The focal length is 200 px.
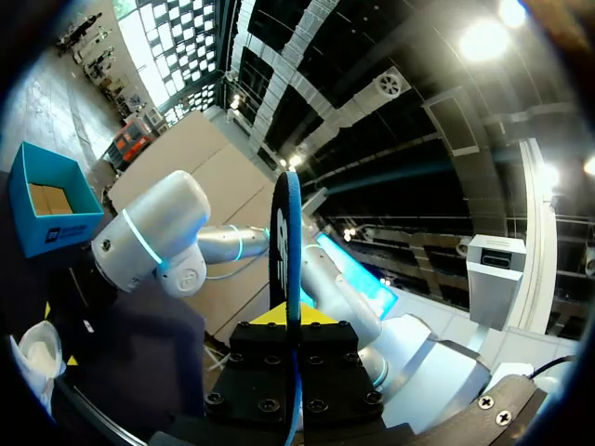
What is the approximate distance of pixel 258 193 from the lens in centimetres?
215.4

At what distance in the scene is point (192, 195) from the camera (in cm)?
24.1

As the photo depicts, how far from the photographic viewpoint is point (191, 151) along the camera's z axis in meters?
2.064

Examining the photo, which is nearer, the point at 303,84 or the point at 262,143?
the point at 303,84

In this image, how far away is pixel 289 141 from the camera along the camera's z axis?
6.938 metres

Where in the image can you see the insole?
(285, 233)

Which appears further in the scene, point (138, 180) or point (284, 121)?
point (284, 121)

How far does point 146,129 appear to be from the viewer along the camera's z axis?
8.807 feet

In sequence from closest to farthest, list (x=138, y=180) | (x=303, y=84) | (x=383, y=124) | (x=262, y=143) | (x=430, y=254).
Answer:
(x=138, y=180) < (x=383, y=124) < (x=303, y=84) < (x=430, y=254) < (x=262, y=143)

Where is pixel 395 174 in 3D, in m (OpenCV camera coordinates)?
(2.698, -1.451, 4.710)

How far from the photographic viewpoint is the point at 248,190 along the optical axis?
2140 millimetres

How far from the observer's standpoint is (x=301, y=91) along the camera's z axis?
182.70 inches

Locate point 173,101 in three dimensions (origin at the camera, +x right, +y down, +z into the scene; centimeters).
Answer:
(-458.9, -472.3, 516.6)

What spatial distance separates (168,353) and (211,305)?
1606 millimetres

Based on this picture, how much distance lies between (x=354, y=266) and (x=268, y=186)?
1278 mm

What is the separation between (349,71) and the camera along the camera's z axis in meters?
3.397

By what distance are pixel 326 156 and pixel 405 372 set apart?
659.9cm

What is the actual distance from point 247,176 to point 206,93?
7.339 meters
